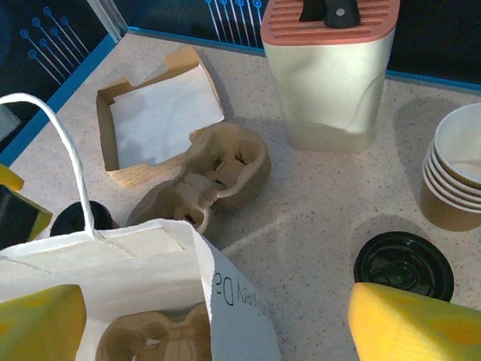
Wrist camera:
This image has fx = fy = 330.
(1) How should I move, left or right, to get my gripper in line with the pulp cup carrier near x=159, y=348?
Solution: left
(2) For a student exercise: find the displacement, in the gripper frame, from the fingertips to the knife block near x=328, y=64. I need it in cm. No need to be exact. Leave out the unit. Positive means right and down and forward.
Solution: (+12, -3, +29)
(3) how much left or right till im lined up with the bag near x=108, y=267
I need it in cm. No need to be exact. Leave out the unit. Positive means right.
Solution: -8
(4) Is the gap between the fingertips and the loose black lid near x=403, y=263 smaller than 22 centimetres?
Solution: nope
(5) I want to know how far the bag near x=108, y=267 is from the camera. I need it in cm. No need to be exact. Leave out the unit.
Solution: 26
